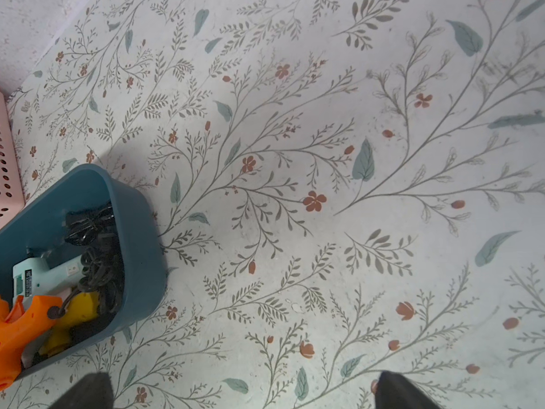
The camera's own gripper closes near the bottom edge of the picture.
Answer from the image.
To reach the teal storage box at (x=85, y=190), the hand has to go left.
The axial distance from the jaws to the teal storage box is 25.9 cm.
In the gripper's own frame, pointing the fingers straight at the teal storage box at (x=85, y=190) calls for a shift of 18.5 cm to the left and 3.4 cm down.
